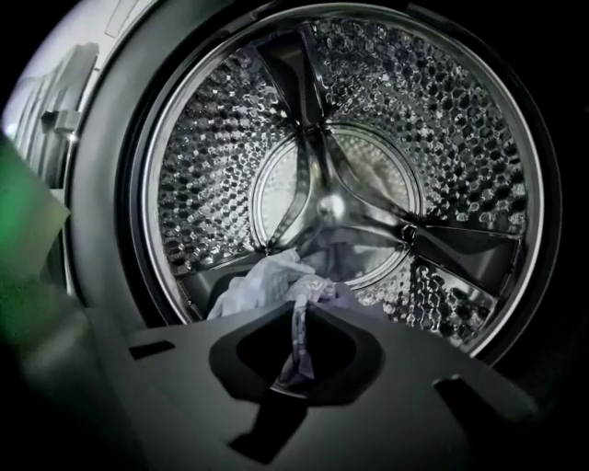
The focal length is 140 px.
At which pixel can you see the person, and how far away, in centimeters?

Not in this picture

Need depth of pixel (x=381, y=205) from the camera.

35.7 centimeters

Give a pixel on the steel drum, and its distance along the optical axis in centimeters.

(x=368, y=139), 34.3 centimeters

